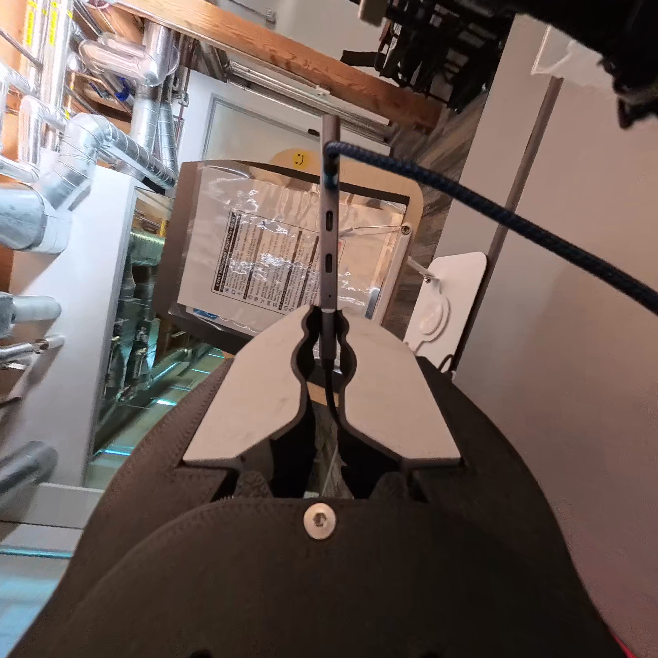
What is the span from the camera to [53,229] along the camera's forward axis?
2126 millimetres

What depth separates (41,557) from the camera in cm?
238.7

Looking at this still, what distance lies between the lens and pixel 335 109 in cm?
403.8

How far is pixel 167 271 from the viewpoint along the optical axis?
0.514m

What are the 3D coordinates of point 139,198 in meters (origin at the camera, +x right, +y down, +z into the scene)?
(-1.714, -1.181, 2.494)

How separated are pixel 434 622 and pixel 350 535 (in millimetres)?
15

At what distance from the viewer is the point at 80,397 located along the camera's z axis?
252.6 centimetres

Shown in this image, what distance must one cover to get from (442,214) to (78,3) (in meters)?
3.344

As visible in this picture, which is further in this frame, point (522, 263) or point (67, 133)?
point (67, 133)

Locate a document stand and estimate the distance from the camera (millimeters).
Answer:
(386, 195), 369 millimeters

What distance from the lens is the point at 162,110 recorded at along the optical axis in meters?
2.901

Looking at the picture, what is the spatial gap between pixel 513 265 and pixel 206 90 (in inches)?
176.52

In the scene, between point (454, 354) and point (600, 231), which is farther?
point (454, 354)

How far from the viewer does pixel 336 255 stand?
12.3cm

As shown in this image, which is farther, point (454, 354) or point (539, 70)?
point (454, 354)

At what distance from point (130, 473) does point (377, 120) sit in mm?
5251

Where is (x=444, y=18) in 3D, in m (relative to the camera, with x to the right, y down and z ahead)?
(0.745, -2.008, 1.784)

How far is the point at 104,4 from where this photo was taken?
86.52 inches

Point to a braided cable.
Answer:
(498,217)
